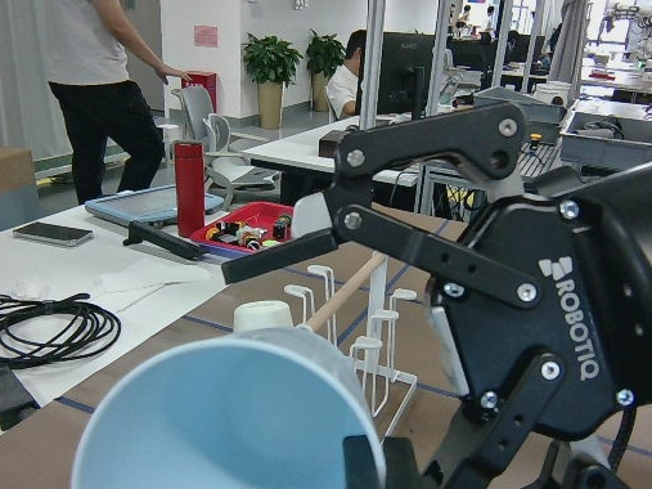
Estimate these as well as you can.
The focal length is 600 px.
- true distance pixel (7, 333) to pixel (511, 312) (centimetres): 97.1
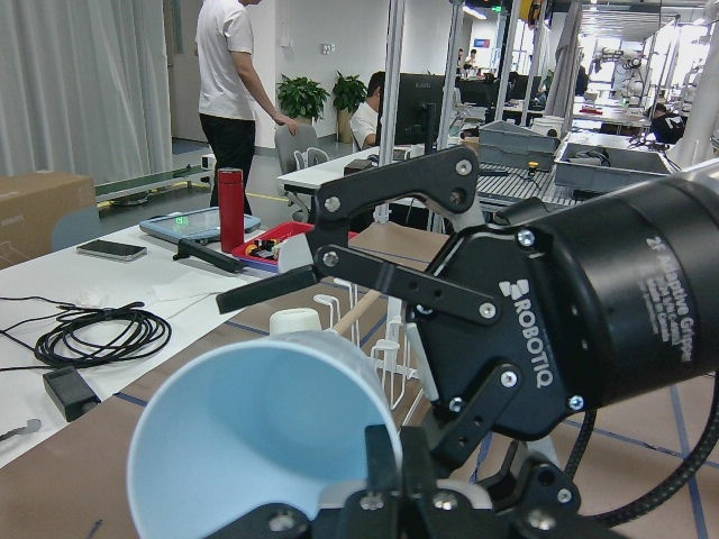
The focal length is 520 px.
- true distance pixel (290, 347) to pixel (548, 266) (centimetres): 9.6
